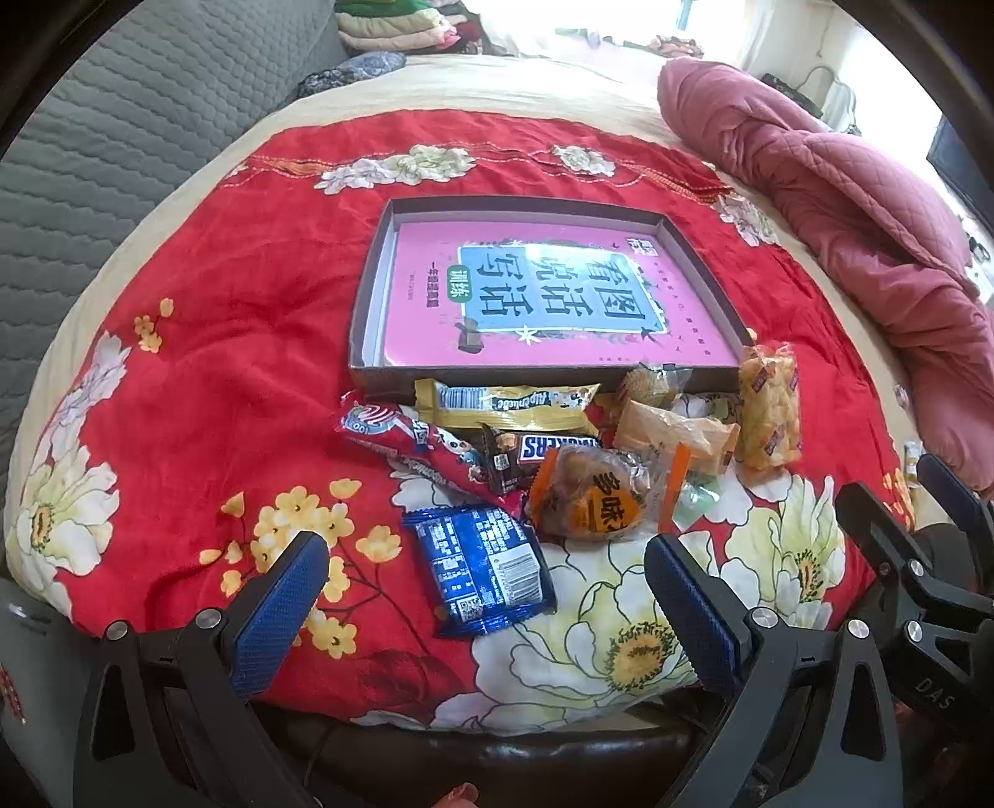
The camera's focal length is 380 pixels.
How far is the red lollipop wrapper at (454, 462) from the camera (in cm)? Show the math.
Physical size ≈ 11.5 cm
Edge pixels: (341, 406), (523, 496)
Size in pixels = √((523 − 341)² + (496 − 406)²) = 203 px
Distance = focal length × physical size / size in pixels = 380 × 11.5 / 203 = 21.5 cm
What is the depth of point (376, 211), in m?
0.36
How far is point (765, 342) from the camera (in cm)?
31.4
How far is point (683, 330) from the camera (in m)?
0.29
